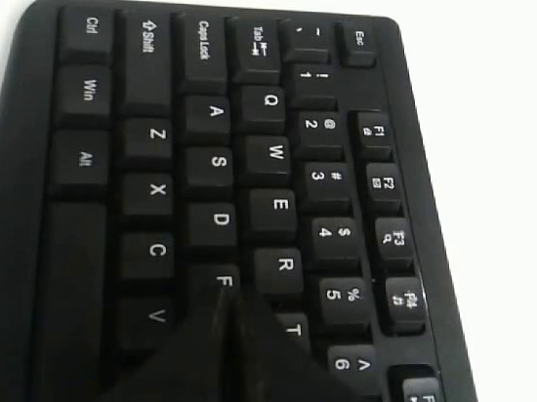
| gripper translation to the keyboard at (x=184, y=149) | 1.4 centimeters to the left, then 3.9 centimeters up, then 4.6 centimeters forward |
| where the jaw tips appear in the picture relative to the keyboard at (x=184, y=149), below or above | below |
